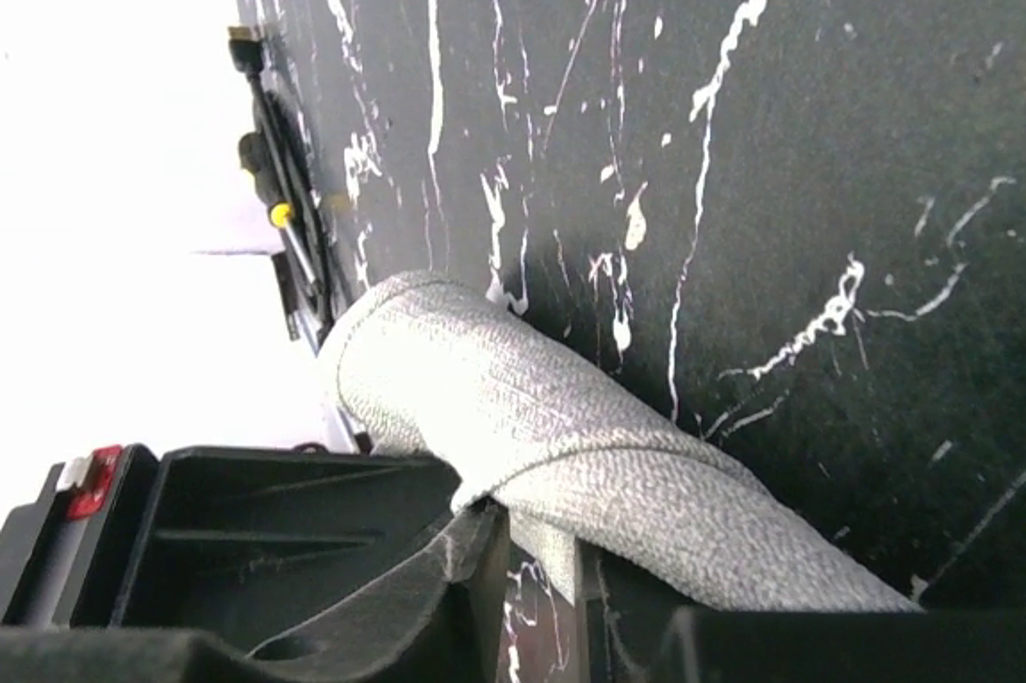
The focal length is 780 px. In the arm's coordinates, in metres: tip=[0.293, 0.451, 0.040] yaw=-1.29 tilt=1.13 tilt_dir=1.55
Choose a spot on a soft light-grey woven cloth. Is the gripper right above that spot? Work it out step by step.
Soft light-grey woven cloth: pixel (463, 391)
Spot straight below the gripper: (627, 474)
Offset right in the picture ≈ -0.014 m
Offset up in the picture ≈ 0.020 m
Picture right, in the arm's axes = (cos(yaw), sin(yaw)) = (cos(-1.29), sin(-1.29)) = (0.277, -0.961)
Picture up, in the arm's axes = (-sin(yaw), cos(yaw)) = (0.961, 0.277)
Move = offset right × picture right + offset up × picture up = -0.014 × (0.277, -0.961) + 0.020 × (0.961, 0.277) = (0.015, 0.019) m
Target = tip + move = (0.293, 0.451) + (0.015, 0.019) = (0.308, 0.470) m
Distance to move = √(0.015² + 0.019²) = 0.024 m
Lined up (within 0.02 m)? 0.024 ≥ 0.02, so no
